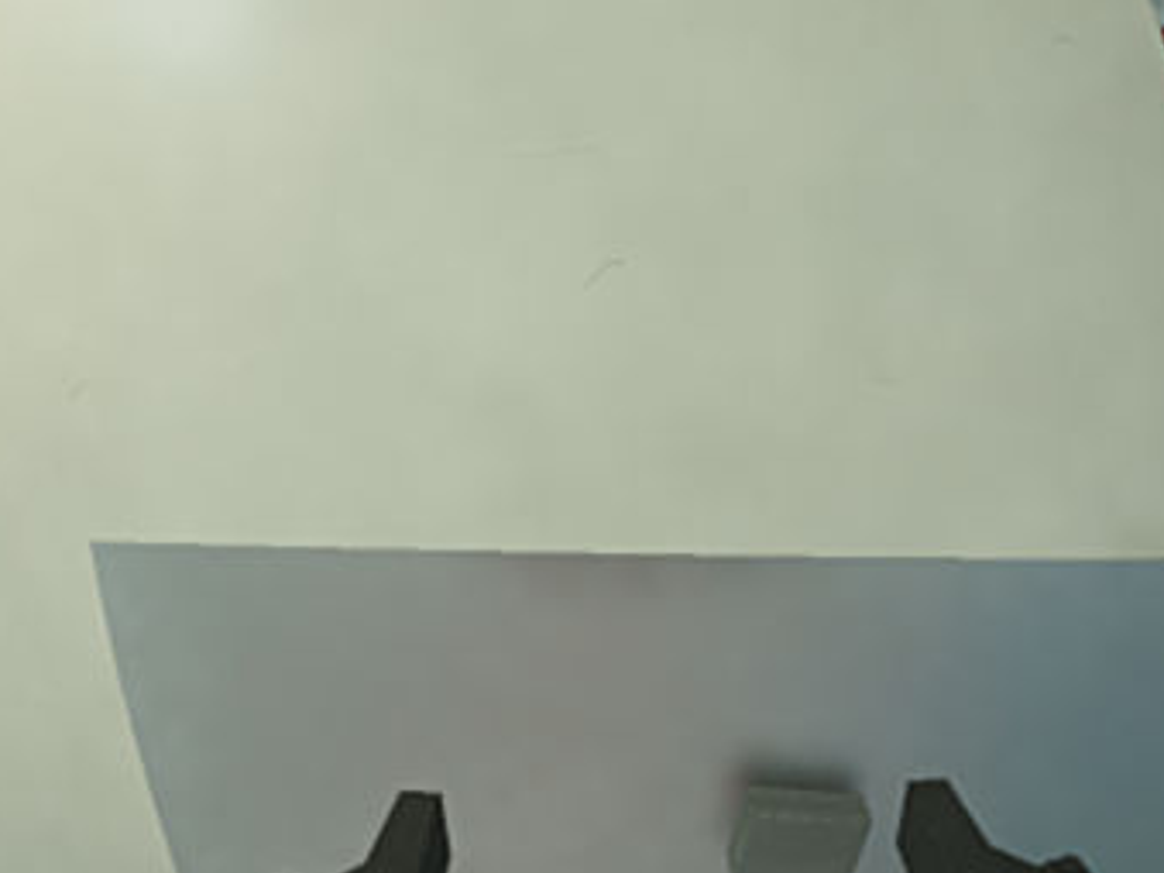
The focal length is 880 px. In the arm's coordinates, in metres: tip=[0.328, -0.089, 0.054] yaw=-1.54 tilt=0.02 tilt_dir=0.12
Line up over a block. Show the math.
Block: at (798, 836)
Spot straight below the gripper: (659, 602)
Gap right in the image ≈ 0.043 m
Gap up in the image ≈ -0.075 m
Image right, in the arm's axes = (cos(yaw), sin(yaw)) = (cos(-1.54), sin(-1.54)) = (0.031, -1.000)
Image up, in the arm's axes = (-sin(yaw), cos(yaw)) = (1.000, 0.031)
Move = gap right × image right + gap up × image up = 0.043 × (0.031, -1.000) + (-0.075) × (1.000, 0.031) = (-0.074, -0.045) m
Target = tip + move = (0.328, -0.089) + (-0.074, -0.045) = (0.254, -0.134) m
Length of the move = √((-0.074)² + (-0.045)²) = 0.087 m
Lined up already (within 0.02 m)? 0.087 ≥ 0.02, so no
